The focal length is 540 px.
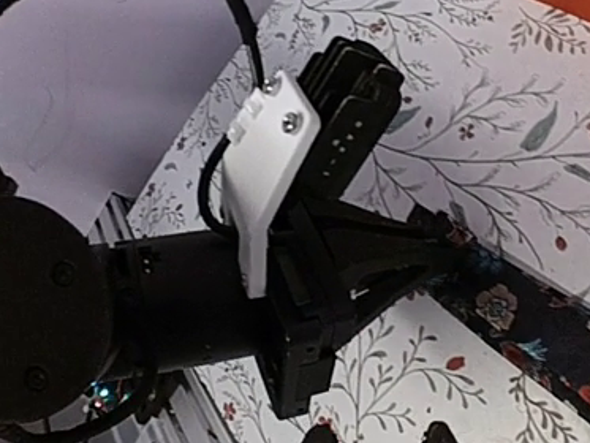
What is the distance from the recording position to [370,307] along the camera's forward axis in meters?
0.25

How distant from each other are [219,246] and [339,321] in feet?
0.19

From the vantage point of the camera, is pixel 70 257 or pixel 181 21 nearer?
pixel 70 257

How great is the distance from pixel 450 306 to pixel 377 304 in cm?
5.1

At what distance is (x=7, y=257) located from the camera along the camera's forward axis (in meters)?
0.12

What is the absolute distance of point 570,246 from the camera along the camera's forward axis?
251 millimetres

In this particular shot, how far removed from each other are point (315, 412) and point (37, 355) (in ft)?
0.78

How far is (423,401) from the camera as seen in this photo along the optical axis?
281 millimetres

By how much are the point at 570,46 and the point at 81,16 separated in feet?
1.67

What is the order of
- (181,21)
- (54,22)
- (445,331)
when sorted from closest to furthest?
(445,331) < (54,22) < (181,21)

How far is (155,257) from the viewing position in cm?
20.6

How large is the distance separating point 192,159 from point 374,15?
24.0 cm

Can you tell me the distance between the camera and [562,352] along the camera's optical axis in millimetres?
223

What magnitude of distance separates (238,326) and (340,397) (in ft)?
0.46

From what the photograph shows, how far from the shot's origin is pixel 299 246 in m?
0.21

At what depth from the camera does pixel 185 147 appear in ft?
1.90

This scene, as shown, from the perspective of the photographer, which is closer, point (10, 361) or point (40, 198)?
point (10, 361)

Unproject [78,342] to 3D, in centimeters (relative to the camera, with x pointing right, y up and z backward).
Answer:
(-5.4, -3.1, -12.6)

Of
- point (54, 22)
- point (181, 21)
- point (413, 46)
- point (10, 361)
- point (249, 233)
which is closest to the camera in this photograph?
point (10, 361)

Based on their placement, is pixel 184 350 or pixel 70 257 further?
pixel 184 350

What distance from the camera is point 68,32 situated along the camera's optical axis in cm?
55.5

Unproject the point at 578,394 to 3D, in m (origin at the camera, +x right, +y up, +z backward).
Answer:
(0.125, -0.082, -0.213)

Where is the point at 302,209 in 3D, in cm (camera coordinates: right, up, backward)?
(0.3, 0.5, -22.2)
